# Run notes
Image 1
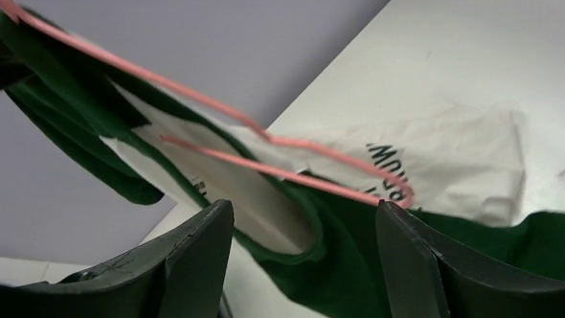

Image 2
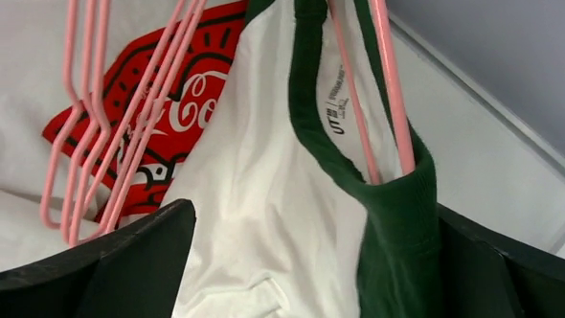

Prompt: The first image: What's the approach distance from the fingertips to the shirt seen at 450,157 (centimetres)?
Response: 23.6 centimetres

